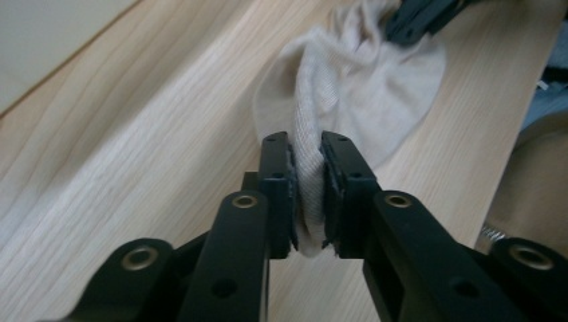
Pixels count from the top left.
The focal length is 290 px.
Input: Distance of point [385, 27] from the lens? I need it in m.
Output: approximately 0.176 meters
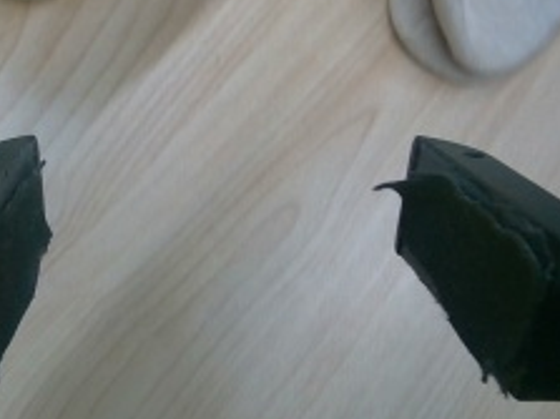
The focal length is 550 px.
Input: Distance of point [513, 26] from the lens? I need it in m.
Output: approximately 0.237 meters
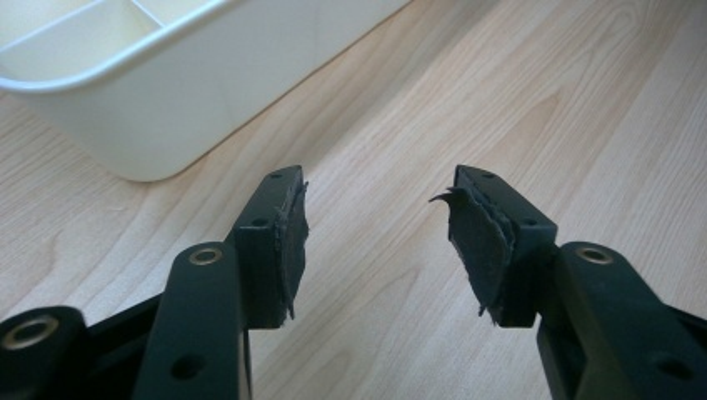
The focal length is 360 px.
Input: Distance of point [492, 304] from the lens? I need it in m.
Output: approximately 0.084 meters
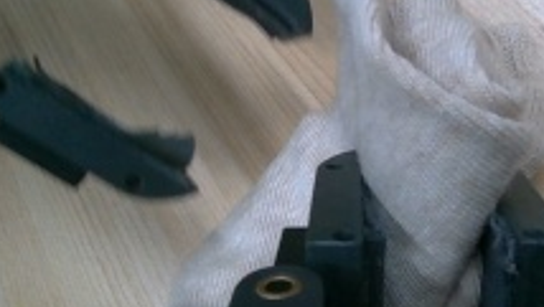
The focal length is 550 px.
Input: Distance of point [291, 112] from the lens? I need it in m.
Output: approximately 0.145 meters
